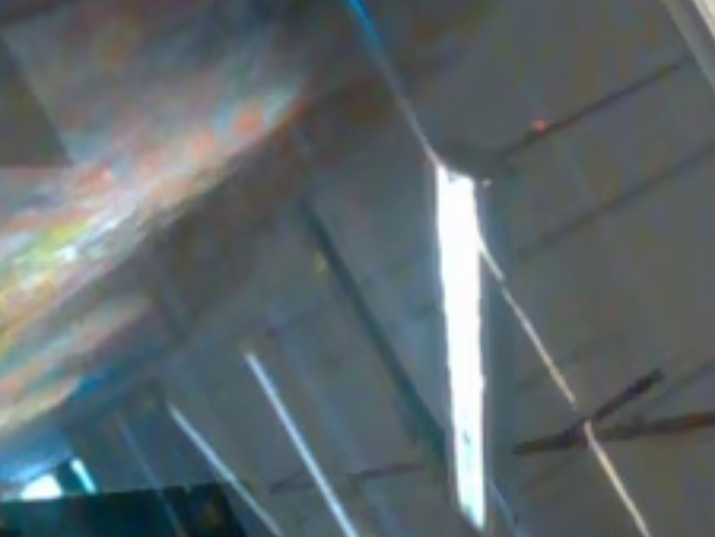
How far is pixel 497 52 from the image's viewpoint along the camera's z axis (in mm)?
1041

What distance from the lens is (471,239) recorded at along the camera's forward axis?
112.4cm

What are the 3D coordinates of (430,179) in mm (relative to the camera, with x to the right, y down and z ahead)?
(77, -94, 1136)

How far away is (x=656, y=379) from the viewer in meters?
1.113

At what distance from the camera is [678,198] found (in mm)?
1033

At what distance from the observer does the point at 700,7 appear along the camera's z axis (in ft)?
2.390

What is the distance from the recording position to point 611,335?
3.676 ft

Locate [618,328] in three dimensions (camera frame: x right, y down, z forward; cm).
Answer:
(27.7, 6.7, 111.3)

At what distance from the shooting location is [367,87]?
108.9 centimetres

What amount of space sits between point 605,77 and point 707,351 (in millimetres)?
303

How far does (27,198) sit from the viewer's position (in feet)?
2.669

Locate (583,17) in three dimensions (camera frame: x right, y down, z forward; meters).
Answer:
(0.206, -0.229, 0.984)

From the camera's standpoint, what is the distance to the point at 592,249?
109.2 cm
